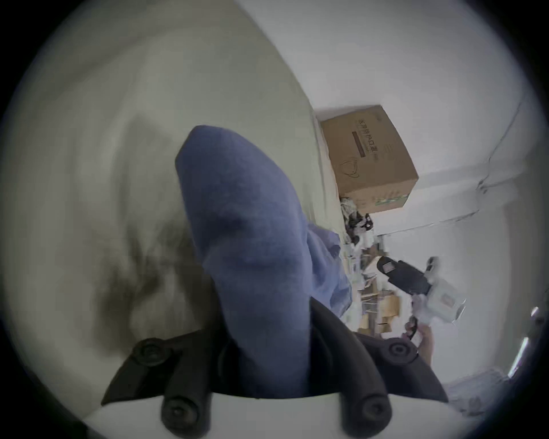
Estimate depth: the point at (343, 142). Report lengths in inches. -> about 36 in
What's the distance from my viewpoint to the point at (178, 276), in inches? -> about 3 in
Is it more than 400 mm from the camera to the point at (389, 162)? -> yes
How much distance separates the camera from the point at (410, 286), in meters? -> about 0.22 m
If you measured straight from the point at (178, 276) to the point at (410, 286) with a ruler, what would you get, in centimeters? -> about 35 cm
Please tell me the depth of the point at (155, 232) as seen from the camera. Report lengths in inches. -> about 3 in
